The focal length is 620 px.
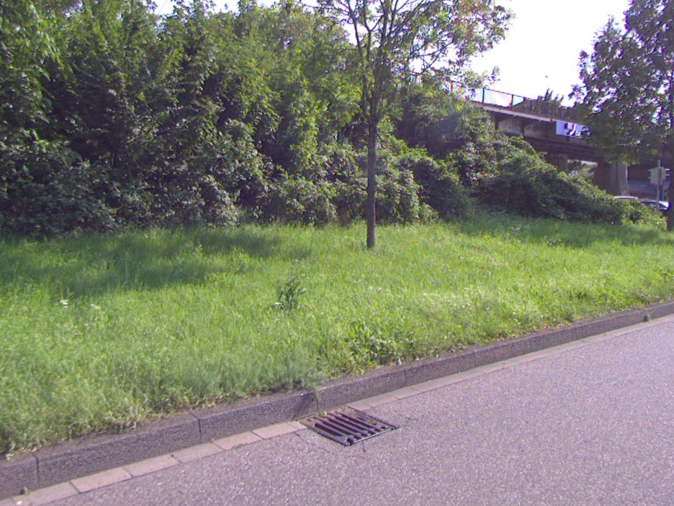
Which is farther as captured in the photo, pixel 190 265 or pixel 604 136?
pixel 604 136

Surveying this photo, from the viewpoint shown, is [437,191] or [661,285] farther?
[437,191]

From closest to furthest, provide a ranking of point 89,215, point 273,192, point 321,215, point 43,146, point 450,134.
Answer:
point 43,146 < point 89,215 < point 273,192 < point 321,215 < point 450,134

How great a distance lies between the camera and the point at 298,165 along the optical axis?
14891 mm

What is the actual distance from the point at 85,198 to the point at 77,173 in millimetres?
764

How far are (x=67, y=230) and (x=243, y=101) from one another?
17.4ft

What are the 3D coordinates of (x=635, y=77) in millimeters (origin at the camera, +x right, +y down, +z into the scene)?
(9327, -5373, 20627)

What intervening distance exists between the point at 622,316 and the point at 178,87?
30.8 ft

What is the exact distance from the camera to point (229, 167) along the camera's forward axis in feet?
43.3

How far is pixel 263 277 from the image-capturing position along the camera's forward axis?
325 inches

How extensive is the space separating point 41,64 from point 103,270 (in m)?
5.84

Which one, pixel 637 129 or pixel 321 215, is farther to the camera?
pixel 637 129

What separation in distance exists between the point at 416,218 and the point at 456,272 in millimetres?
5945

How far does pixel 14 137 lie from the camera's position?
31.7ft

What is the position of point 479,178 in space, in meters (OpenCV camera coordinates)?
(4.89, -2.53, 22.36)

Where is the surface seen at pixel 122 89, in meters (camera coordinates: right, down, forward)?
(-3.83, -2.80, 10.59)

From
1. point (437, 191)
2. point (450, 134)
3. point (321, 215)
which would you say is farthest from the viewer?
point (450, 134)

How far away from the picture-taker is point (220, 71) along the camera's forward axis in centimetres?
1270

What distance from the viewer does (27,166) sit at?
30.2 ft

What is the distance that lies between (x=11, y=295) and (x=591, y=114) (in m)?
22.2

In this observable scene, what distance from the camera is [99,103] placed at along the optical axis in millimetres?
11047

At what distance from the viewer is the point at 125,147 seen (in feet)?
35.6

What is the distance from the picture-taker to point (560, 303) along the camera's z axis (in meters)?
7.79
